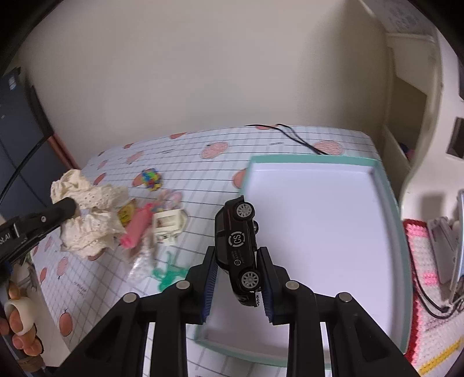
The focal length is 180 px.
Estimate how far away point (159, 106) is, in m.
0.545
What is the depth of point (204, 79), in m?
0.434
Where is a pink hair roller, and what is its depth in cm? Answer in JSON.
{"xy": [141, 220], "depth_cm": 26.6}
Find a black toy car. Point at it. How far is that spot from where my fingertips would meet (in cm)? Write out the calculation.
Where the fingertips would meet: at (236, 253), depth ≈ 12.9 cm
Black toy car: at (235, 229), depth ≈ 10.8 cm
Forward = object depth - fingertip depth = 10.8 - 12.9 = -2.1 cm
Right of the fingertips ≈ -0.1 cm
Down from the fingertips ≈ -2.1 cm
Total distance = √(forward² + right² + down²) = √((-2.1)² + (-0.1)² + (-2.1)²) = 3.0 cm
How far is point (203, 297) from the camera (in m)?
0.072
